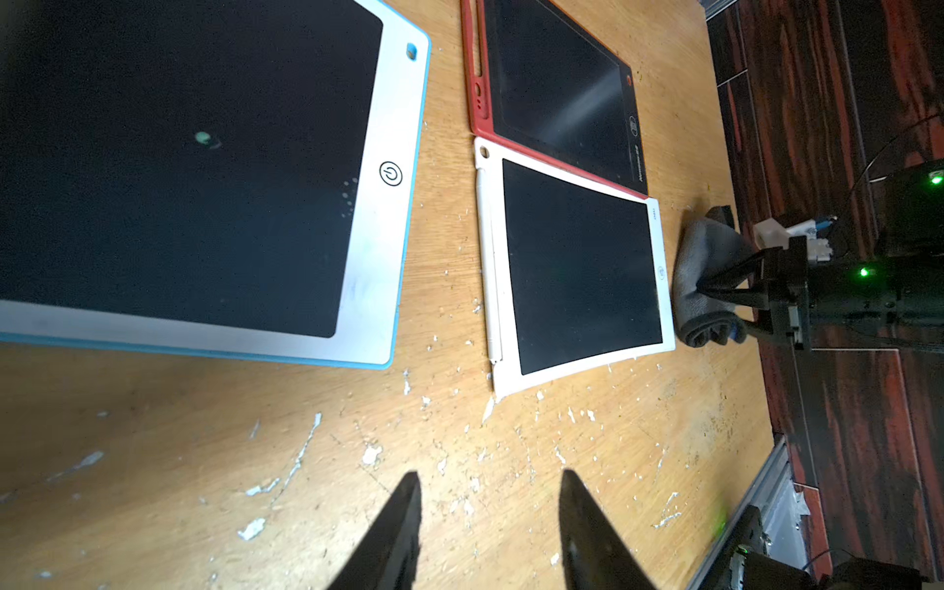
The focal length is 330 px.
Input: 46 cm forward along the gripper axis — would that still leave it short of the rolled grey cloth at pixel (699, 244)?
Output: No
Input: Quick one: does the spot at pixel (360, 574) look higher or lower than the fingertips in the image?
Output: Lower
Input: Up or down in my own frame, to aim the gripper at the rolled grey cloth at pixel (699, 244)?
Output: down
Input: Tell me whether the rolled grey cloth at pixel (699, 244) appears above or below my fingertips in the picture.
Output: Above
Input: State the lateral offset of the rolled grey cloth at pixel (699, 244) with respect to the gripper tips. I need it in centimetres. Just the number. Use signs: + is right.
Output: 25.9
